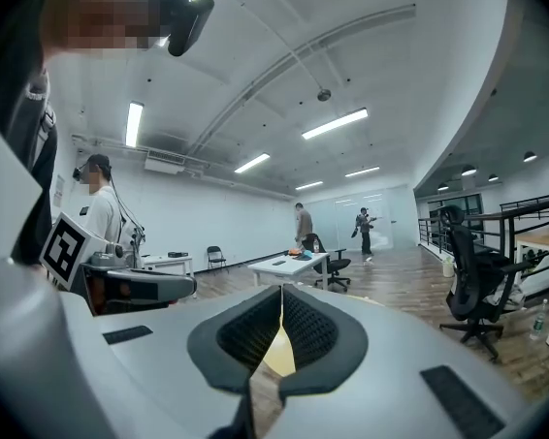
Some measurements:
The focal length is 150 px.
1. In this picture, how far from the camera is the surface at <203, 180> (metres)?
4.48 m
2. What depth would a depth sensor at the camera report for the surface at <291, 139> (metres)?
3.89 m
3. How much distance separates the camera from the surface at <310, 131> (metres)?
2.36 m
4. please estimate depth for the surface at <412, 179>
Give it in metres.
3.93 m
5. What distance separates the surface at <391, 249> from the camera (metres)?
4.42 m
6. Next: depth of the surface at <384, 158> minus depth of the surface at <276, 106>. Give it in metres.
2.08 m
7. Estimate how far the surface at <276, 106> lies from the surface at <291, 139> in the physical scene. Give it in metres.
1.35 m
